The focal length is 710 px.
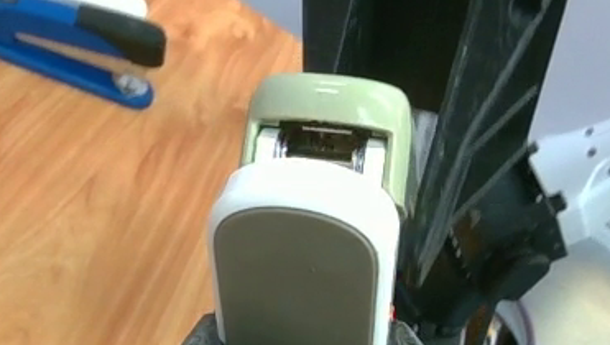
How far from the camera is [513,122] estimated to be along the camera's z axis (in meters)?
0.232

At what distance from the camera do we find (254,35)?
0.709m

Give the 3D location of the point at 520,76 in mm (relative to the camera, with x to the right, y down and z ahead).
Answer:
(65, -28, 216)

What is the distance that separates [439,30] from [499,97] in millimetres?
38

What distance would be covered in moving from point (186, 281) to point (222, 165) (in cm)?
12.4

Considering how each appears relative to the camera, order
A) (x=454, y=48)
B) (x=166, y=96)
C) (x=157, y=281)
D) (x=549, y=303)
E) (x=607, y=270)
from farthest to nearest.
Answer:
1. (x=607, y=270)
2. (x=549, y=303)
3. (x=166, y=96)
4. (x=157, y=281)
5. (x=454, y=48)

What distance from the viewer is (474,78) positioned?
0.196 metres

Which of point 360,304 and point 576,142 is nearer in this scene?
point 360,304

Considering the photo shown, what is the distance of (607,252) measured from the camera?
2.604 feet

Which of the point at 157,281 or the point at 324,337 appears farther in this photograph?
the point at 157,281

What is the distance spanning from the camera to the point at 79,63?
53.8cm

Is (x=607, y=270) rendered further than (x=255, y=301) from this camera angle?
Yes

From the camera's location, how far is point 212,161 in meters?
0.558

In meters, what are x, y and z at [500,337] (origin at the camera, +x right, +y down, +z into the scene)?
(0.165, 0.139, 0.585)

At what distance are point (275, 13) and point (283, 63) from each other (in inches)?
4.21

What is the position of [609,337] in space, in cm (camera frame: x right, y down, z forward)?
(30.0, 16.3, 68.1)

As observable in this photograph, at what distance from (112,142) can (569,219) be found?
1.054 ft

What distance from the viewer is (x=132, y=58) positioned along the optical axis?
0.524 meters

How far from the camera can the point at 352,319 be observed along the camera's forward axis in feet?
0.379

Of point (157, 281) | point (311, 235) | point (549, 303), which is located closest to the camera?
point (311, 235)

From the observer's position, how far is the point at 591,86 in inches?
29.77

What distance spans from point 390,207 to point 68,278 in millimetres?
355

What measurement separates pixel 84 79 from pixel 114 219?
4.88 inches
